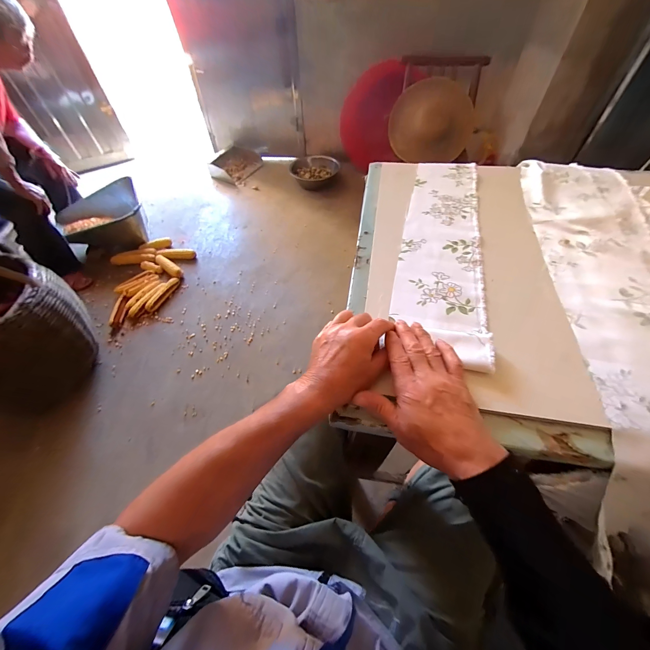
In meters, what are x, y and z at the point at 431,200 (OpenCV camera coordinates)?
(0.220, -0.256, 0.585)

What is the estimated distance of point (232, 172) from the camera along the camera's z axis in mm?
1865

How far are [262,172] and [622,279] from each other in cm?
191.1

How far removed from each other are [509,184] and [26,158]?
156.9 cm

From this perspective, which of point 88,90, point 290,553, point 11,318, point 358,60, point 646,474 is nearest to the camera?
point 646,474

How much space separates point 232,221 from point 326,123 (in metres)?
0.956

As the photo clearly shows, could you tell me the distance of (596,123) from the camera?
134.1 cm

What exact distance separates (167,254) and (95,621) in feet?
4.693

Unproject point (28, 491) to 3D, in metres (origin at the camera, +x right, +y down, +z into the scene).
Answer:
(-0.976, 0.549, 0.936)

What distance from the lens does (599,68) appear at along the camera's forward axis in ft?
3.970

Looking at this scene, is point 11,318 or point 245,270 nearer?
point 11,318

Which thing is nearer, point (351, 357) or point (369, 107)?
point (351, 357)

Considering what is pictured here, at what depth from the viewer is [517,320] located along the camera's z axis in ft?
1.298

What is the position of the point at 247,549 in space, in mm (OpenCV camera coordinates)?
(-107, 310, 393)

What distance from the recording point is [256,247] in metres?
1.499

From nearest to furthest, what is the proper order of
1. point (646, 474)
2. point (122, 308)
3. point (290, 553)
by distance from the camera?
point (646, 474)
point (290, 553)
point (122, 308)

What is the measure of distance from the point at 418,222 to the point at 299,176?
155.1 cm

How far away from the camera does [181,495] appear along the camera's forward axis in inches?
10.75

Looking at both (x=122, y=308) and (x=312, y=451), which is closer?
(x=312, y=451)

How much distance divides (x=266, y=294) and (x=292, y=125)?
1301 millimetres

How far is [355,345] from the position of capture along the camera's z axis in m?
0.313

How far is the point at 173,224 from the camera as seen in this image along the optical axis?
156.3cm

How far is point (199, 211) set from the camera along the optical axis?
160.8 cm
